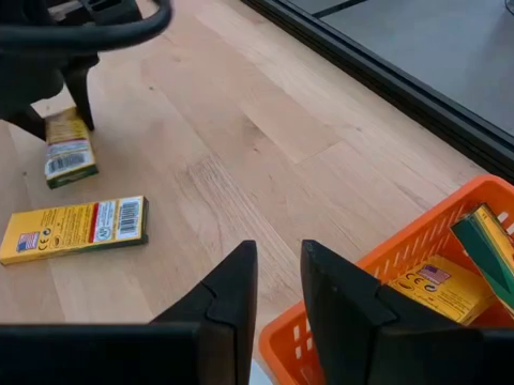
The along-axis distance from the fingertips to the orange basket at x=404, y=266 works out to 6 cm.
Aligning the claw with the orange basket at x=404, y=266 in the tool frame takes 7 cm to the right and 4 cm down.
